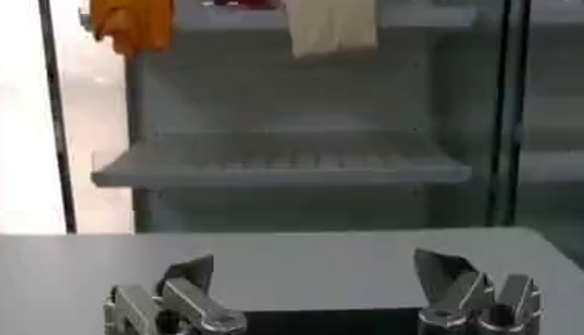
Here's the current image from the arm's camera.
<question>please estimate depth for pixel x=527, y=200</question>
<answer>158.2 cm</answer>
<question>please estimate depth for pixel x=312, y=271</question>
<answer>56.4 cm</answer>
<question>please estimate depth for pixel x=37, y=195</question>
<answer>189.3 cm</answer>
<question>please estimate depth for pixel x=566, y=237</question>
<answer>159.2 cm</answer>
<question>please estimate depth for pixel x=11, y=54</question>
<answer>177.6 cm</answer>
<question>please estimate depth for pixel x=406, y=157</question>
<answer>129.1 cm</answer>
